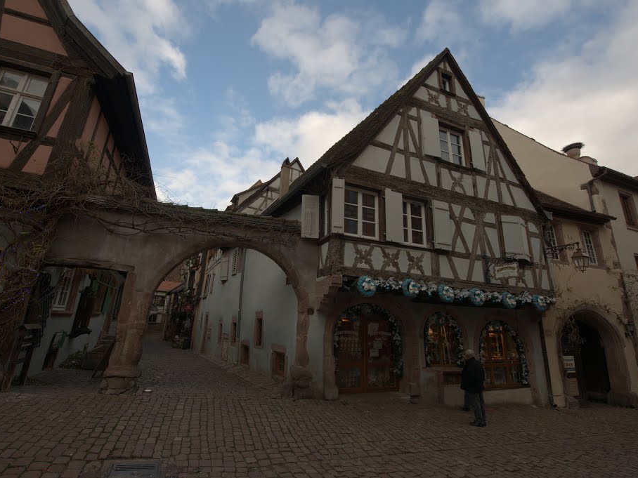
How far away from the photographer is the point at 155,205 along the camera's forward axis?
279 inches

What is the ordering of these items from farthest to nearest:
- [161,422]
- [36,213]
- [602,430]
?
1. [602,430]
2. [36,213]
3. [161,422]

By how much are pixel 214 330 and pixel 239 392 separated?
1019cm

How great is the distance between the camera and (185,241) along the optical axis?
24.1ft

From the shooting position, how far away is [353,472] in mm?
4323

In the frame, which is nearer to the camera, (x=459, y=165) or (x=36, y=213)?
(x=36, y=213)

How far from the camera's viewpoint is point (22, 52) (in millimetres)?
6679

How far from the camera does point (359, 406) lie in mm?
7682

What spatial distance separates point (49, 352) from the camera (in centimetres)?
878

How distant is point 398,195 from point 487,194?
3.53 m

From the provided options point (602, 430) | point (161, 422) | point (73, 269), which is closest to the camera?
point (161, 422)

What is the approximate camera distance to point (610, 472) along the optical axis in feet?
17.2

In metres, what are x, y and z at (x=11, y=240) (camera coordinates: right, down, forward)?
(-5.63, 0.03, 6.12)

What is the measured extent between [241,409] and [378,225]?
500 cm

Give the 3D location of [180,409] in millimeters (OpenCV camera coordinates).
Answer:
(-2407, 2961, 5860)

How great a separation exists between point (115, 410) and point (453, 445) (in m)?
5.59

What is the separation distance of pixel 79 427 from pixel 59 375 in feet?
16.3

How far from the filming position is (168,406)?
19.4ft

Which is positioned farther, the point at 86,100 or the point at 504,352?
the point at 504,352

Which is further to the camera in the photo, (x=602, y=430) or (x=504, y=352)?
(x=504, y=352)

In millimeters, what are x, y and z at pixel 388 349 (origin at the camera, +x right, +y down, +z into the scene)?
(1871, 2960, 9193)

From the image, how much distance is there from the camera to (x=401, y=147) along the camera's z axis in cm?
940

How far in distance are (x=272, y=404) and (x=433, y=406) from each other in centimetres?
417
